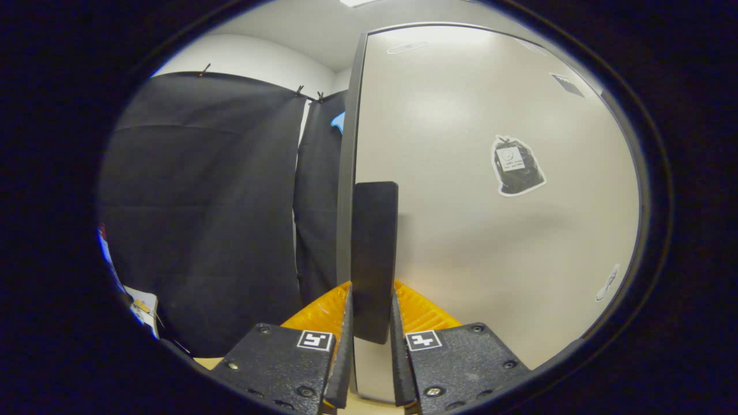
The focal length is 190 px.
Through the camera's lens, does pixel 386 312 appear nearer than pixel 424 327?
No

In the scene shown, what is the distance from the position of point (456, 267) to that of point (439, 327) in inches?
2.59

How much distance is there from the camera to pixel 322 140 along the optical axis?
92.7 centimetres

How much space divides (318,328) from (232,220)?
794 millimetres

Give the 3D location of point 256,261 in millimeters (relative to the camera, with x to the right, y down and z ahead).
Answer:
(-490, 243, 665)

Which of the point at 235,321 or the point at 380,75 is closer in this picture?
the point at 380,75

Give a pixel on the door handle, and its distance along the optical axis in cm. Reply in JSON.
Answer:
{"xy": [373, 259], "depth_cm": 12.4}

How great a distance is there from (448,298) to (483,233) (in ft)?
0.216

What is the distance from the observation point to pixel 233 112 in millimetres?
582

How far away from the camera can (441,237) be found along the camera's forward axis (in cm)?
13.5

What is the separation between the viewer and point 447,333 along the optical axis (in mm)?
61

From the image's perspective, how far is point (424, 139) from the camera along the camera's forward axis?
0.145 m

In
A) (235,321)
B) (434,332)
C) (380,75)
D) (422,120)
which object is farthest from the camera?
(235,321)

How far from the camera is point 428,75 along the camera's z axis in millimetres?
139

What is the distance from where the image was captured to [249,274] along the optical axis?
625mm

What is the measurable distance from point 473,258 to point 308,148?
1.039 metres

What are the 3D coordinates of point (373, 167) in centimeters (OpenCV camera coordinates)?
(0.3, -4.7, 16.9)

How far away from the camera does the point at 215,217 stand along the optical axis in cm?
57.2
